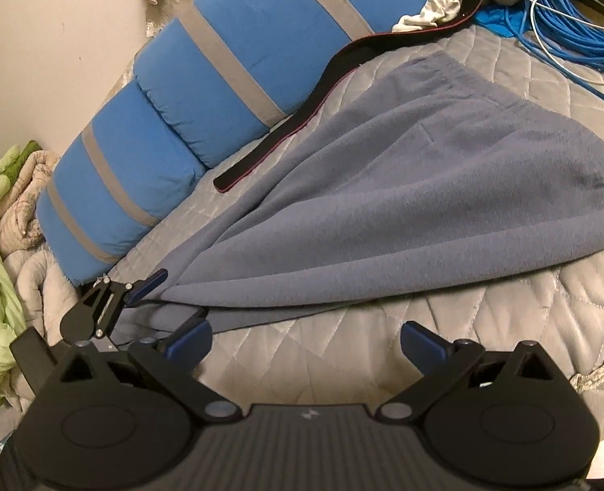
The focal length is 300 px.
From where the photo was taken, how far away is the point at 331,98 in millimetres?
412

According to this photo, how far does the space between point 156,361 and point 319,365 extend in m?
0.146

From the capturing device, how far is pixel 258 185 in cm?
35.4

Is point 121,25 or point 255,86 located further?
point 121,25

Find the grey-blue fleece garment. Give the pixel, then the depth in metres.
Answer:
(410,204), 0.191 metres

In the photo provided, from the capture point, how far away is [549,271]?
0.425 feet

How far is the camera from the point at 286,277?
234 millimetres

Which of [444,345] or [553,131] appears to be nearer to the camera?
[444,345]

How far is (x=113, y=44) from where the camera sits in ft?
2.091

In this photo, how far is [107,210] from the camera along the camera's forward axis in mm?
624

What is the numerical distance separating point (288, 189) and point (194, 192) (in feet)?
1.176

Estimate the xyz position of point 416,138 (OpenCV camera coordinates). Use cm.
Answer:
(9.5, -8.9, 22.6)

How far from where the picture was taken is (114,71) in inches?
27.71

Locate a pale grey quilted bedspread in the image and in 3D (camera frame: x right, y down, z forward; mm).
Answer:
[490, 313], at (108, 38, 144)

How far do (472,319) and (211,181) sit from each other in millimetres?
517

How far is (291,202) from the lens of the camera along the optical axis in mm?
300

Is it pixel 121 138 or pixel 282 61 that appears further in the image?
pixel 121 138

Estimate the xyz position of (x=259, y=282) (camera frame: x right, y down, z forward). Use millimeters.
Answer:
(-36, 31, 249)

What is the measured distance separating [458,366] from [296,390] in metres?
0.154
